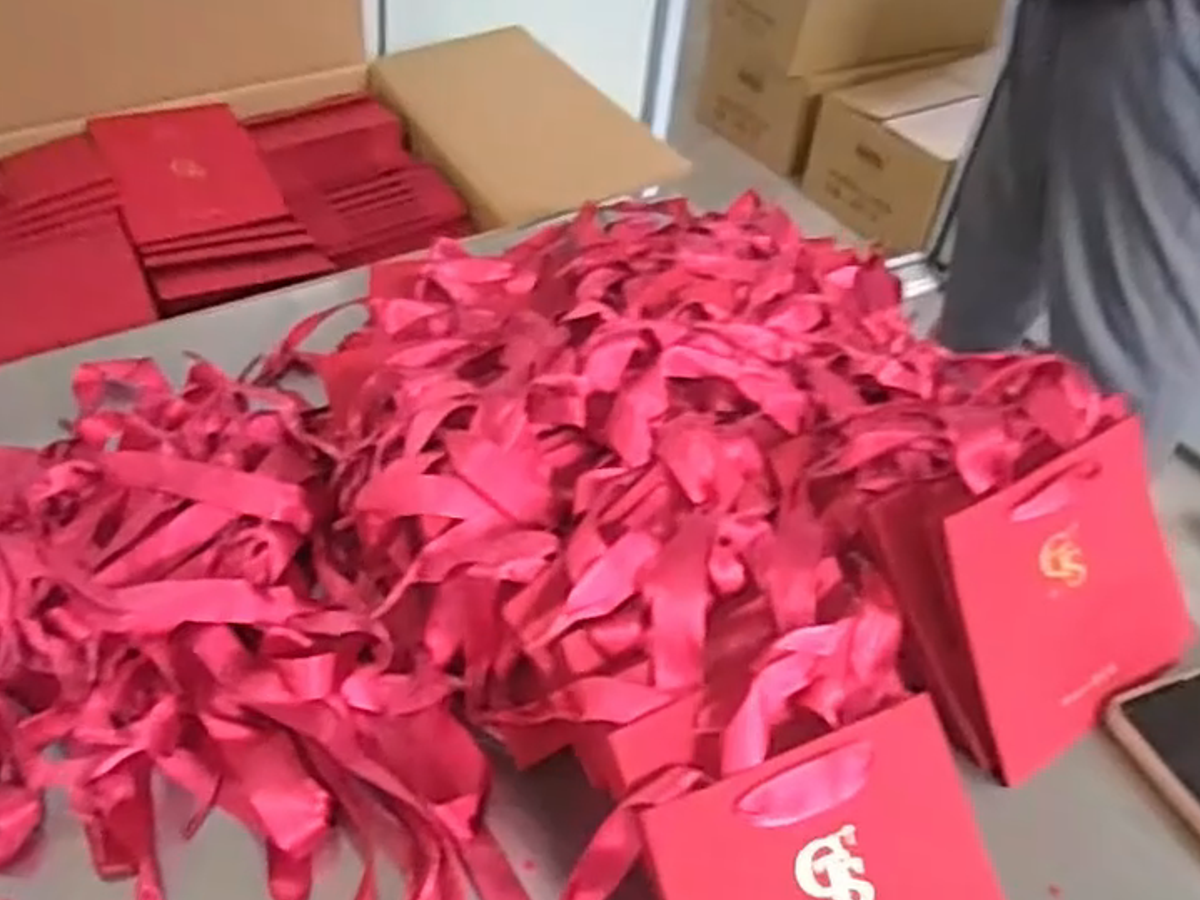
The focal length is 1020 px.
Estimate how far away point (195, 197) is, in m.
0.94
